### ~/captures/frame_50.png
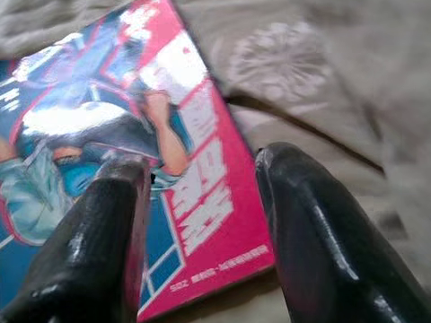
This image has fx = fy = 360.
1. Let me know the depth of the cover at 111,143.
20.2 centimeters.
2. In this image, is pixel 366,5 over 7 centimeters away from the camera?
Yes.
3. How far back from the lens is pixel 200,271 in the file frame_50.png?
15.8 centimeters.
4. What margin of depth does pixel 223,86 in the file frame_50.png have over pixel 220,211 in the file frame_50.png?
3.5 centimeters.
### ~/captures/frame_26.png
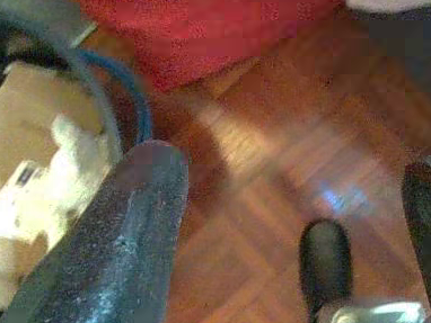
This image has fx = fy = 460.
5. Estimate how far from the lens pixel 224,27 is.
51.0 centimeters.
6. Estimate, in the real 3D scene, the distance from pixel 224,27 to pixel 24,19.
20.7 centimeters.
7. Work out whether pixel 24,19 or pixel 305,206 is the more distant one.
Pixel 305,206.
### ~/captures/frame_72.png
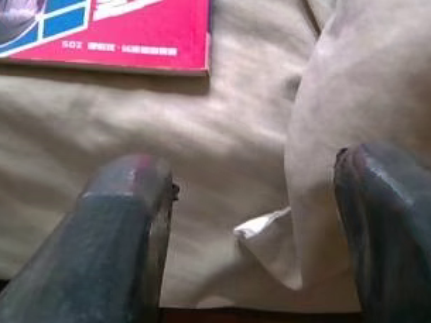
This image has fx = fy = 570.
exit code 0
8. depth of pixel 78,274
6.2 centimeters.
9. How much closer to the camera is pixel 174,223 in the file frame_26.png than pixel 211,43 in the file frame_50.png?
13.5 centimeters.
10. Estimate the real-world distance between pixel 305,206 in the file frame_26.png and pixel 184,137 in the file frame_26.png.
19.6 centimeters.
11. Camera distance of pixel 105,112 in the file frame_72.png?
23.9 centimeters.
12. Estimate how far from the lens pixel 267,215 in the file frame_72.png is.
24.3 centimeters.
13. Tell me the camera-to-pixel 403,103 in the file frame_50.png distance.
11.9 centimeters.
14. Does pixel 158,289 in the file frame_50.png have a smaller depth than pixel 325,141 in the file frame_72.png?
Yes.
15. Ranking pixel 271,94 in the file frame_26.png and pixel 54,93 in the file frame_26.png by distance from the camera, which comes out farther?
Pixel 271,94 in the file frame_26.png.
